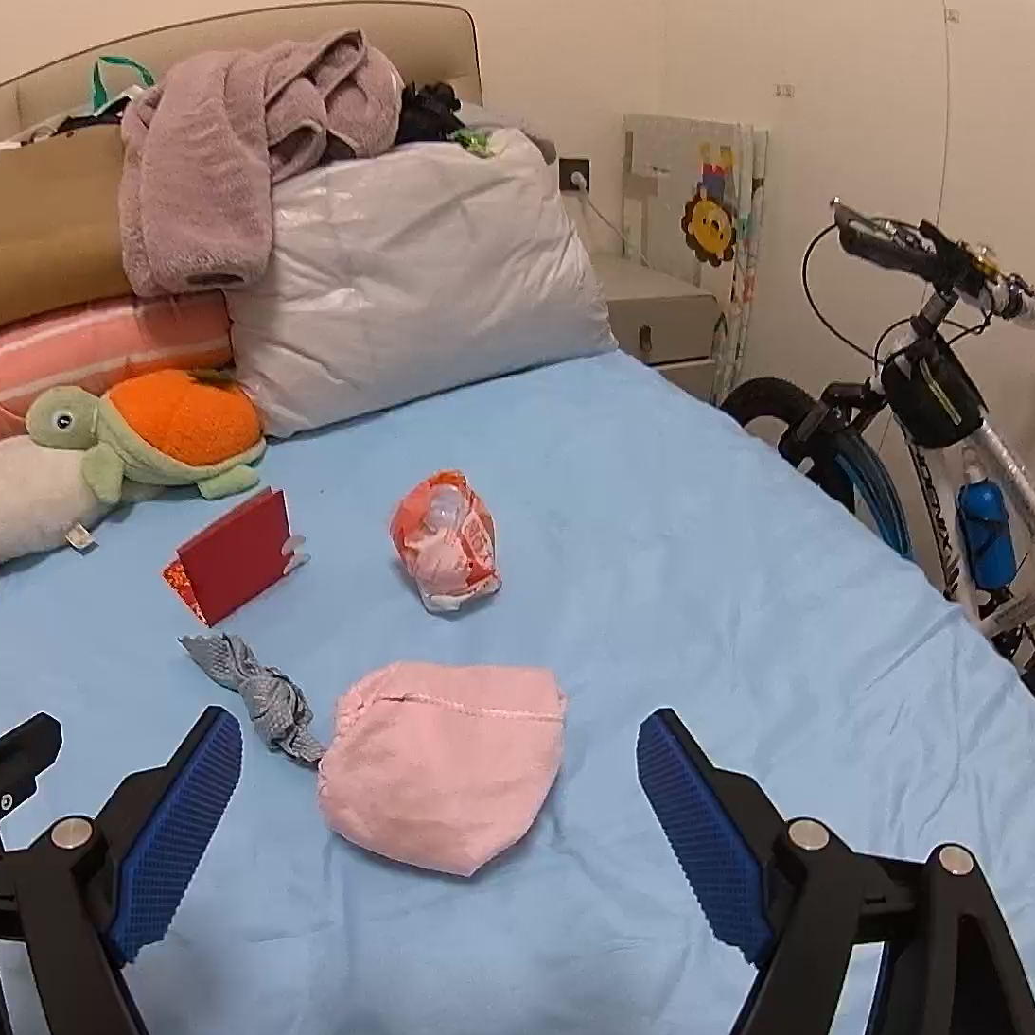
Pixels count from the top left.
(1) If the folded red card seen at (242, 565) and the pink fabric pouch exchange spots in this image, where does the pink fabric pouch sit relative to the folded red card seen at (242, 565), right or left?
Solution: Left
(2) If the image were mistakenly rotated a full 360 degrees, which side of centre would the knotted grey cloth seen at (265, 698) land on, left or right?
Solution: Left
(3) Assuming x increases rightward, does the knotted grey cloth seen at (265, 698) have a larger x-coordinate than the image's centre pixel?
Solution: No
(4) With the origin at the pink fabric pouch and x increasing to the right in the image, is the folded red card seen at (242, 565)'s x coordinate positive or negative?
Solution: Negative
